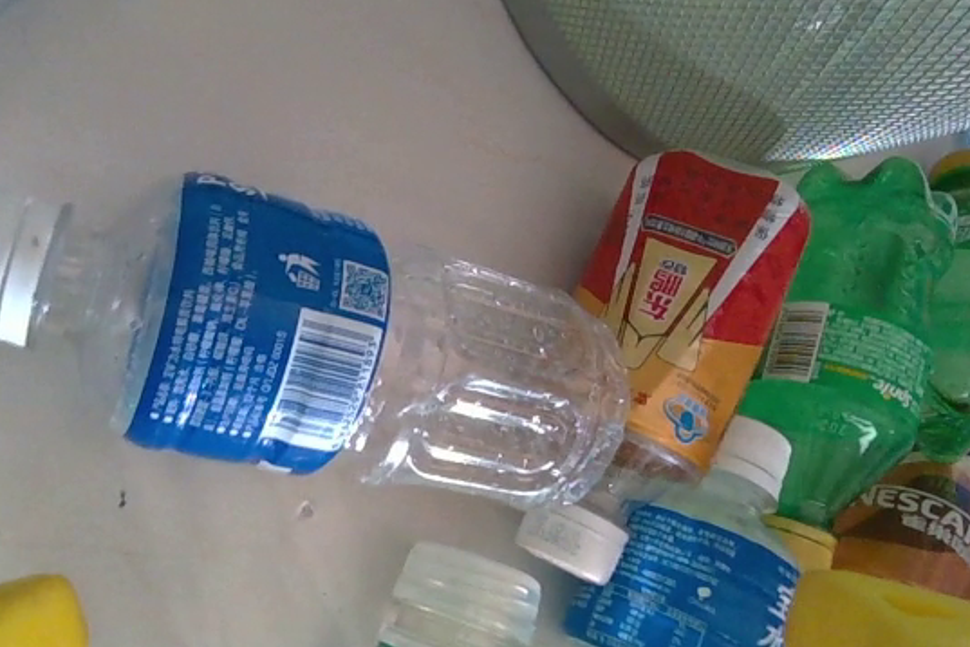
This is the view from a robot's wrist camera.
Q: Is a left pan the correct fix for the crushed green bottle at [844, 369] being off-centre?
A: no
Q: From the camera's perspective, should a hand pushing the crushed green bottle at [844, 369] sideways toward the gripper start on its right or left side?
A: right
